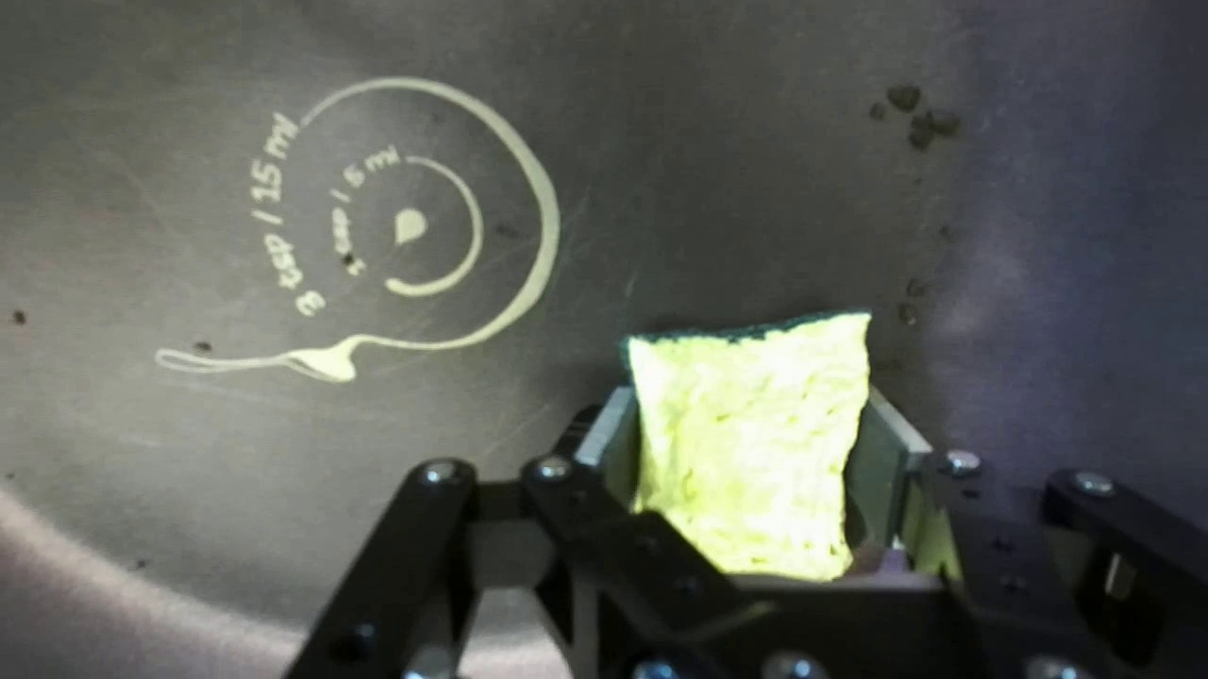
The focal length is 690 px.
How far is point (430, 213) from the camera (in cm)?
14.2
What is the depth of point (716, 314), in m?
0.155
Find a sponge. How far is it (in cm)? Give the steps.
Position in the image: (751, 443)
Edges: (640, 447), (853, 447)
Apparent size = 853 - 640 = 213 px
Physical size ≈ 4.6 cm
Depth = focal length · physical size / apparent size = 690 · 4.6 / 213 = 14.9 cm
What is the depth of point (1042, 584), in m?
0.083
